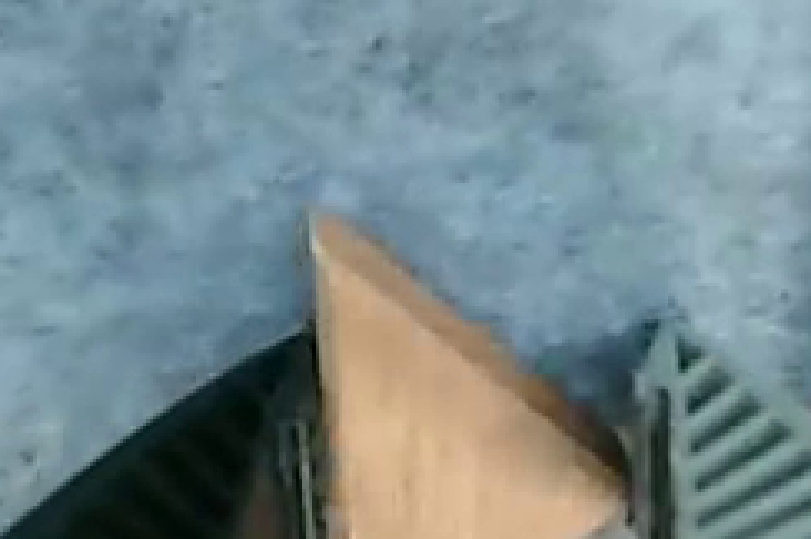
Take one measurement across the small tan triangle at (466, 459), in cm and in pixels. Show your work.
Actual size ≈ 2.2 cm
Endpoints: (327, 467), (592, 452)
Size in the image = √((592 - 327)² + (467 - 452)²) = 265 px
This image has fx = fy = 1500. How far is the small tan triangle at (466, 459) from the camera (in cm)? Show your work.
Depth = focal length · actual size / size in the image = 1500 · 2.2 / 265 = 12.5 cm
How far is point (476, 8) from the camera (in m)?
0.111
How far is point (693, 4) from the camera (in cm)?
11.0
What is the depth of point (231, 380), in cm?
11.9
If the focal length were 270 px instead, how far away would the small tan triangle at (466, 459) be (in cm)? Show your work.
Depth = focal length · actual size / size in the image = 270 · 2.2 / 265 = 2.2 cm
